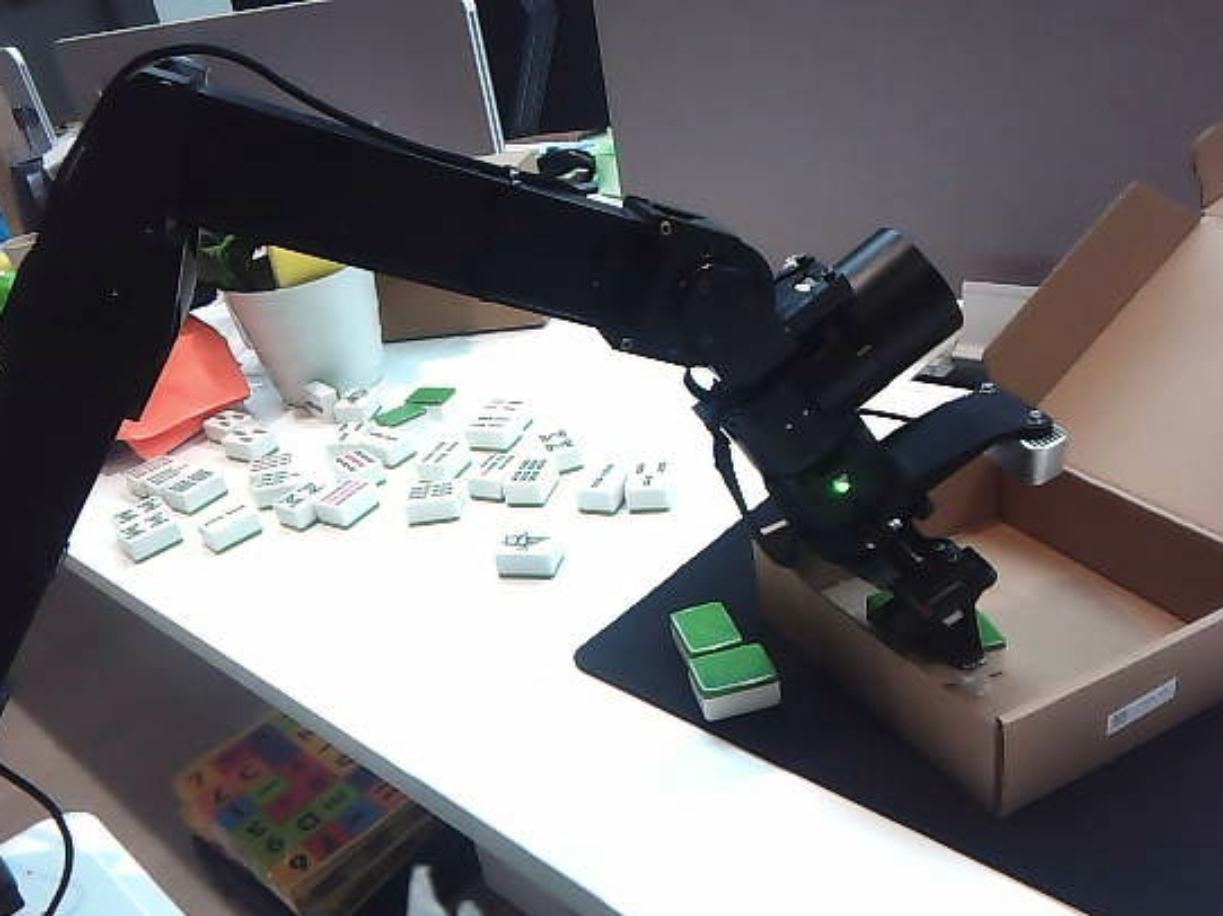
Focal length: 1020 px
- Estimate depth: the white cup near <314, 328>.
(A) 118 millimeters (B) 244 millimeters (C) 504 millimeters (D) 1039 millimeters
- (D) 1039 millimeters
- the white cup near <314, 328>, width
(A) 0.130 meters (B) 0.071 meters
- (A) 0.130 meters
